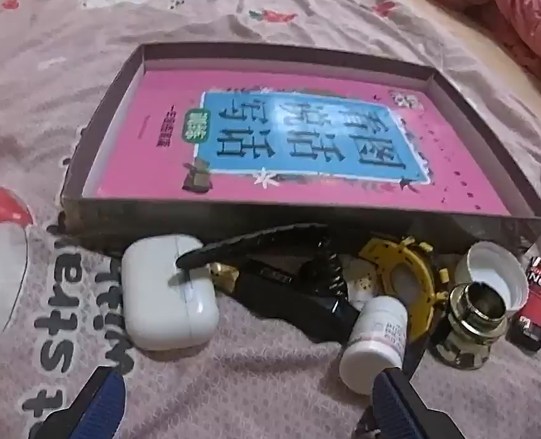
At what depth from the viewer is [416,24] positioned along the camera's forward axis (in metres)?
0.556

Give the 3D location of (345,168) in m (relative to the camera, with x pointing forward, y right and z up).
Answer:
(0.268, 0.052, 0.037)

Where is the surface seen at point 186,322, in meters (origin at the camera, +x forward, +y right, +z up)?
(0.167, -0.037, -0.046)

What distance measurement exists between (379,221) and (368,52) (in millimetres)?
354

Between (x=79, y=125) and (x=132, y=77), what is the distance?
0.066 m

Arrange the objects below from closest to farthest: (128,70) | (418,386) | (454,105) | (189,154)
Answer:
1. (418,386)
2. (189,154)
3. (128,70)
4. (454,105)

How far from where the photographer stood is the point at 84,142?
219 mm

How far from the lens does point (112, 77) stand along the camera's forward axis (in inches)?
13.49

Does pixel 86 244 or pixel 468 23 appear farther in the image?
pixel 468 23

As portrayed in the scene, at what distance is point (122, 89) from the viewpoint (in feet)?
0.955

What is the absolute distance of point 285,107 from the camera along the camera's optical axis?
319mm

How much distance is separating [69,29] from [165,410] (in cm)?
50.0

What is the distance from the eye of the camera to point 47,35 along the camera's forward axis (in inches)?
16.35

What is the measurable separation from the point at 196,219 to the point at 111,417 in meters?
0.117

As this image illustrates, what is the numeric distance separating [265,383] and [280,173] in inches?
5.49

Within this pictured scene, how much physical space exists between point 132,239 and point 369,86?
287mm

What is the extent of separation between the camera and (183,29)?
1.450ft

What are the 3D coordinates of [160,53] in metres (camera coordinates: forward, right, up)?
(0.340, -0.102, 0.162)

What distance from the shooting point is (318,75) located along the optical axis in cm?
37.1

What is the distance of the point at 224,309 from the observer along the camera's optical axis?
7.46 inches

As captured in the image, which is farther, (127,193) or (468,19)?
(468,19)

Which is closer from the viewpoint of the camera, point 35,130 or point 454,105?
point 35,130

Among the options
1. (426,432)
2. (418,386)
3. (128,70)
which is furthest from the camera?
(128,70)
